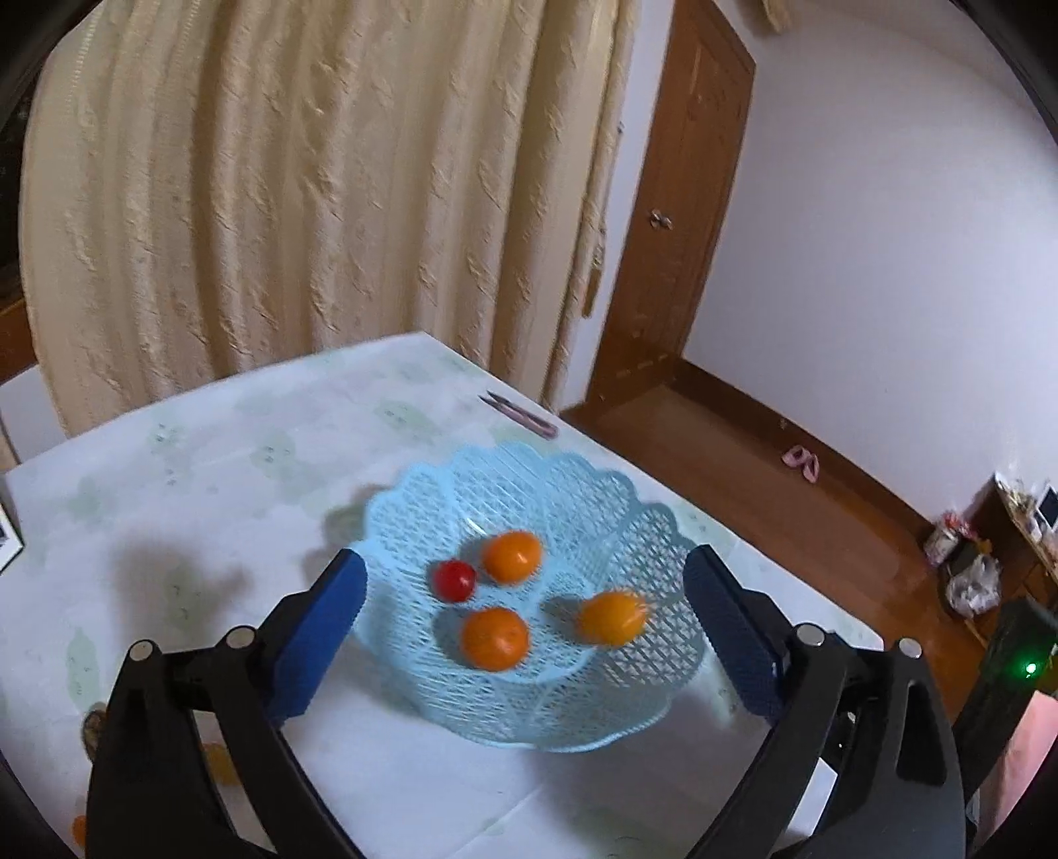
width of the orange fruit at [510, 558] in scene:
1.5 inches
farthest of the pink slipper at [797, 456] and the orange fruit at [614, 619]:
The pink slipper
